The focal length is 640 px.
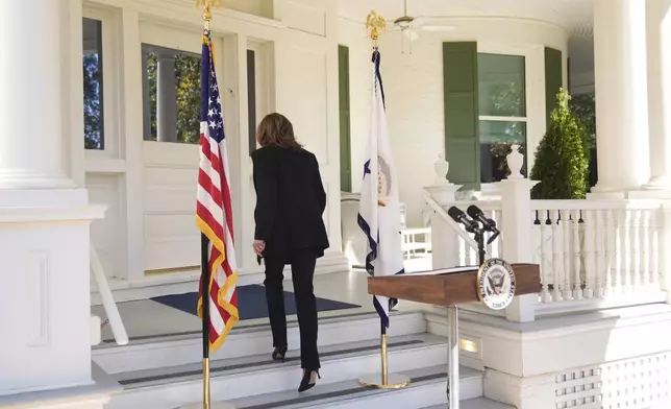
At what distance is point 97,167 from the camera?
199 inches

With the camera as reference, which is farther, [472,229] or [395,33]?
[395,33]

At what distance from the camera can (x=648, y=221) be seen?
16.7 ft

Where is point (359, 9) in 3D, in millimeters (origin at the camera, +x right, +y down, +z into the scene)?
(320, -2539, 8375)

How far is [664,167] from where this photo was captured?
17.1 feet

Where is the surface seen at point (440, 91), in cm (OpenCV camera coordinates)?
(146, -158, 896)

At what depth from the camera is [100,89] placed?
17.1 feet

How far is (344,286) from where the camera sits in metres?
5.98

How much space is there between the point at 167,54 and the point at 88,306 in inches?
125

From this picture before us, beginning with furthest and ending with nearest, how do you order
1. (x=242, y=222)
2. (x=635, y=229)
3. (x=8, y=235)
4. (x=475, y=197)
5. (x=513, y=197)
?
(x=475, y=197) > (x=242, y=222) > (x=635, y=229) > (x=513, y=197) > (x=8, y=235)

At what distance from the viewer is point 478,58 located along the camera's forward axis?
909cm

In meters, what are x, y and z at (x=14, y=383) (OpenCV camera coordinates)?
(-1.45, 0.81, 2.90)

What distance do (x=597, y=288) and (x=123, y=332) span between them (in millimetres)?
3309

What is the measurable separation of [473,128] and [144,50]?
4.96 meters

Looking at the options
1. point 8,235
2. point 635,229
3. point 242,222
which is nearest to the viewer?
point 8,235

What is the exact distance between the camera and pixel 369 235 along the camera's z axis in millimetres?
3986

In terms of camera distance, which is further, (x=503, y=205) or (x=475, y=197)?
(x=475, y=197)

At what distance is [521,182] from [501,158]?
5.23 metres

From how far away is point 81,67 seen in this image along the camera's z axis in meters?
4.92

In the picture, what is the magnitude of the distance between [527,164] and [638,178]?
13.0ft

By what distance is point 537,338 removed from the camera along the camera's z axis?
13.4 ft

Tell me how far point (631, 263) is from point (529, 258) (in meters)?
1.28

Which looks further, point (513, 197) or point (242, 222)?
point (242, 222)
